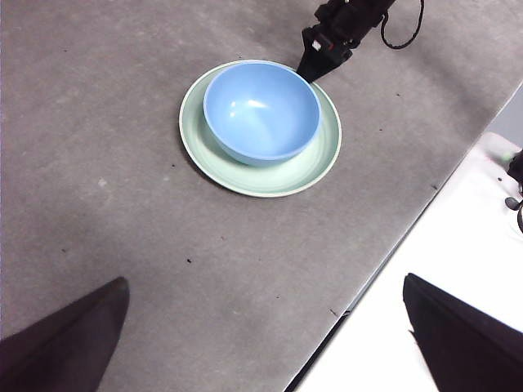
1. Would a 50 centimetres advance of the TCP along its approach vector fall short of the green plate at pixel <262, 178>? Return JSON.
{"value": false}
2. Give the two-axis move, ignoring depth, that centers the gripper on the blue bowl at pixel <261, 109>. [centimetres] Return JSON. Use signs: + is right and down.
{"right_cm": -0.9, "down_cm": -0.6}
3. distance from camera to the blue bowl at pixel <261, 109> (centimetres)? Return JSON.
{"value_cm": 50.0}
